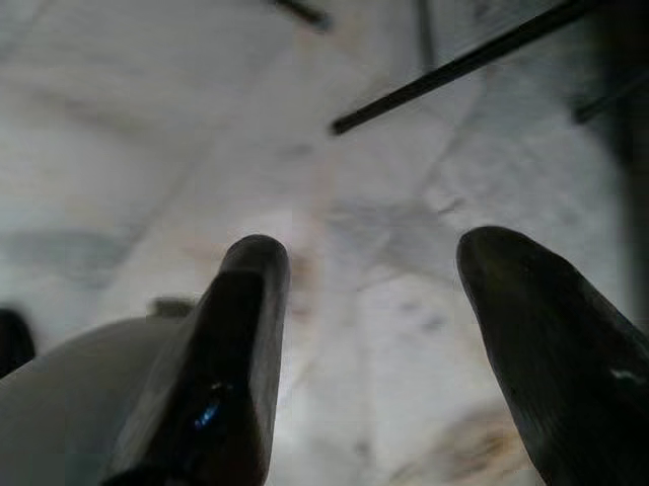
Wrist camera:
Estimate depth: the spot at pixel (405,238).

approx. 66.4 cm

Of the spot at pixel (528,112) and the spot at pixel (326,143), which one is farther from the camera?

the spot at pixel (528,112)

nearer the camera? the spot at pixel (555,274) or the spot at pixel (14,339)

the spot at pixel (555,274)

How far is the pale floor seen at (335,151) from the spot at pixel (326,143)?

approx. 1.9 cm

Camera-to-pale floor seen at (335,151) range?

approx. 65.4 cm

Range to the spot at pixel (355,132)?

approx. 66.2 cm

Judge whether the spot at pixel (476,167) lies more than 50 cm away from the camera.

yes

